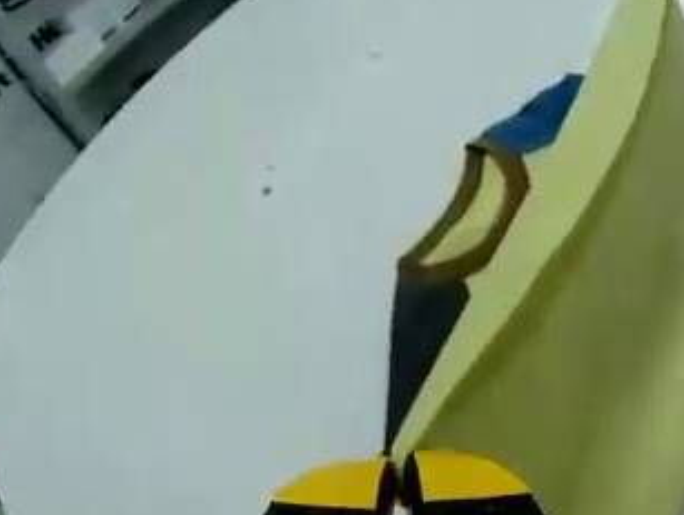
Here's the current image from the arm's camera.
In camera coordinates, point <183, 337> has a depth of 39.8cm.
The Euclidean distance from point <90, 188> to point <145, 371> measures 43.4cm.
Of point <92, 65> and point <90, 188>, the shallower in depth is point <90, 188>.
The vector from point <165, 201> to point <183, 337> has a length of 21.4cm.
